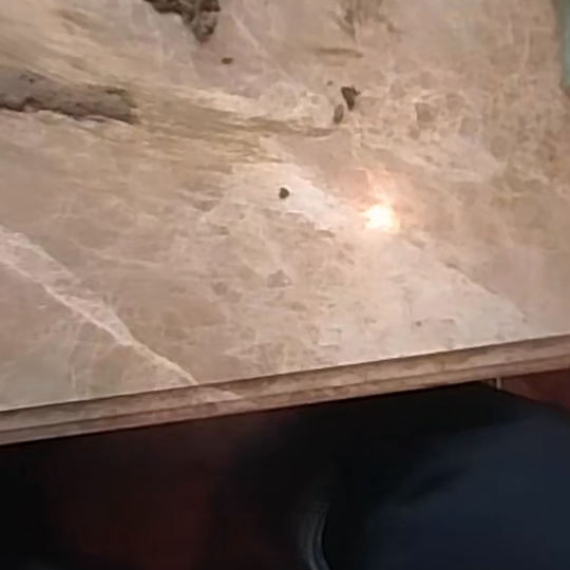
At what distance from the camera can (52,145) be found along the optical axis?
0.396m

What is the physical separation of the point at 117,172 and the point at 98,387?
0.354 feet

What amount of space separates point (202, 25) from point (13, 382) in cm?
19.9

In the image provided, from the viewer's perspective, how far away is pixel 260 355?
0.403 m

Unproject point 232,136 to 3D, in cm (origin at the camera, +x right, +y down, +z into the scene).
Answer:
(-2.6, -7.4, 40.4)

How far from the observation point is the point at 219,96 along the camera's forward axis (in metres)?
0.404

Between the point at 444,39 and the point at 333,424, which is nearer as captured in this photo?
the point at 444,39

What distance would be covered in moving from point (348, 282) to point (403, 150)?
0.071 m

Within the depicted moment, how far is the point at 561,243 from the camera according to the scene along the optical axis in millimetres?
419

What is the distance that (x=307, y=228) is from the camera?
407mm

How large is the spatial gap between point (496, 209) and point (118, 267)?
192mm

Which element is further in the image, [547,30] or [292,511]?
[292,511]

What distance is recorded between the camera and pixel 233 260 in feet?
1.321

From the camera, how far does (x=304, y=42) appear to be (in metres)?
0.408

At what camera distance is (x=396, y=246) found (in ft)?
1.345

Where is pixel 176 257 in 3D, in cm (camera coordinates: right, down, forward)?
(-5.4, -1.4, 40.0)

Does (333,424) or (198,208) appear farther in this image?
(333,424)

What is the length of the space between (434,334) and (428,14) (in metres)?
0.160

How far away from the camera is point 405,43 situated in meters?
0.412

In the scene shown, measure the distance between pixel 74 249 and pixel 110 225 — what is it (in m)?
0.022

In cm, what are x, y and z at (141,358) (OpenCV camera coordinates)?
(-7.1, 3.7, 39.9)
